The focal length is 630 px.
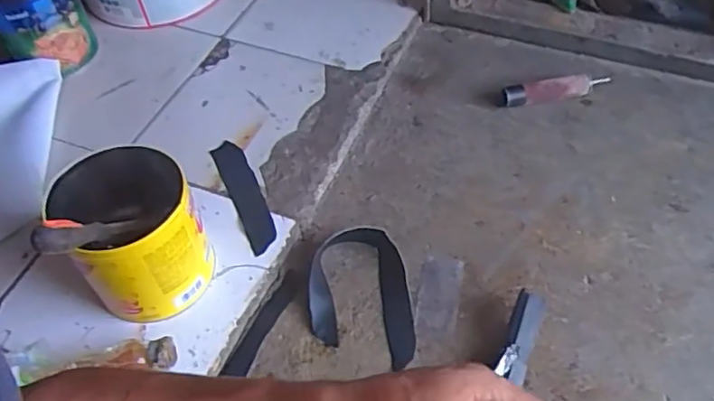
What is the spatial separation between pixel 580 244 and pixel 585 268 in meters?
0.04

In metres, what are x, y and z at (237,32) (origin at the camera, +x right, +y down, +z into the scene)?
(-0.201, -0.283, 1.051)

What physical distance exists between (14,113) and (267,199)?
407 millimetres

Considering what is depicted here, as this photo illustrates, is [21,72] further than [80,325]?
Yes

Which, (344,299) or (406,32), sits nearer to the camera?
(344,299)

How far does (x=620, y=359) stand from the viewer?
0.70m

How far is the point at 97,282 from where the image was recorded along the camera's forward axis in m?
0.68

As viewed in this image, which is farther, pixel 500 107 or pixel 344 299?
pixel 500 107

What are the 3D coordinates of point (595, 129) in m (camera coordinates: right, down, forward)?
(0.344, -0.102, 0.905)

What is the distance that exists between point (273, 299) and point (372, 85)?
0.39m

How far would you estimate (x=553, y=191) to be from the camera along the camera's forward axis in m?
0.84

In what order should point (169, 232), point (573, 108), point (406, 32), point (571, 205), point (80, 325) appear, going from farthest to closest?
point (406, 32) → point (573, 108) → point (571, 205) → point (80, 325) → point (169, 232)

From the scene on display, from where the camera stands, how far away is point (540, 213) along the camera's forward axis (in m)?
0.83

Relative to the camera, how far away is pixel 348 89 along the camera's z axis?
0.97 m

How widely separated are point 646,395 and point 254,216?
20.07 inches

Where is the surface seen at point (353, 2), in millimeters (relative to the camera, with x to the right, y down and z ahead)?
(-6, -346, 1093)

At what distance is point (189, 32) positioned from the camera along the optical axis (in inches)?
41.44

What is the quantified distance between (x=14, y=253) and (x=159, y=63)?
0.39 m

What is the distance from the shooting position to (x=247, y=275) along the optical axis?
77.7 centimetres

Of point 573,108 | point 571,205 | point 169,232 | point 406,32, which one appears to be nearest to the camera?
point 169,232

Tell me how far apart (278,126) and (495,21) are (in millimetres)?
411

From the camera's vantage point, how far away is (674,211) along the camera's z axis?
82.4 centimetres

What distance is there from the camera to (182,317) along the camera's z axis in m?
0.74
